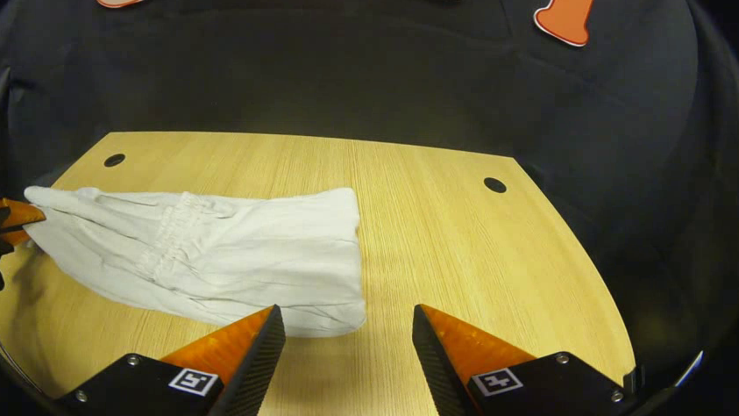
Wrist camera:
How far is the point at (240, 13) from where the picture was taken?

About 13.4 in

farther from camera: the point at (160, 352) than the point at (143, 37)? (yes/no)

No

what depth is the wooden table located at (485, 281) at

About 14.8 in

Guess how far the point at (518, 204) is from the lens.

About 21.3 in

The point at (220, 46) vs the point at (268, 302), which is nearer the lens?

The point at (268, 302)

